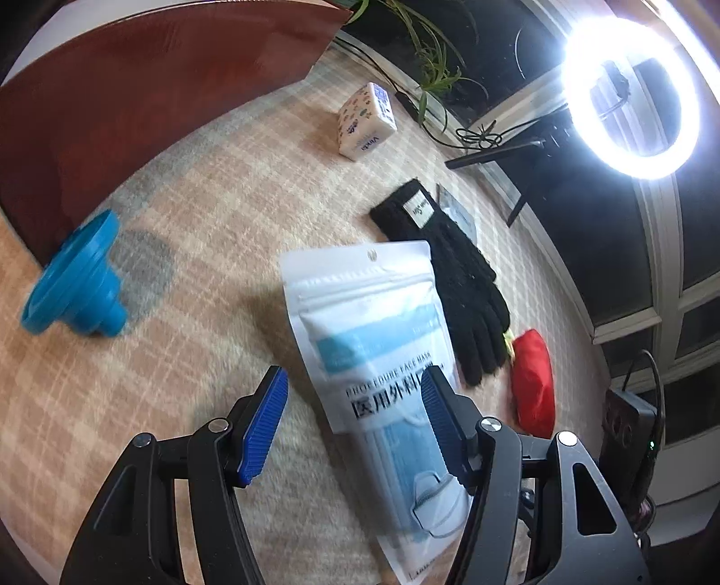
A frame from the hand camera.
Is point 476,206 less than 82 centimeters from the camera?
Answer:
Yes
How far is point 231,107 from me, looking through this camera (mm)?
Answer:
166 millimeters
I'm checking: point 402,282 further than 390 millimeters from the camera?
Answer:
No
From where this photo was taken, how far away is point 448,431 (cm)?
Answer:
8.4 centimeters
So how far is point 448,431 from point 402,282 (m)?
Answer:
0.114 meters
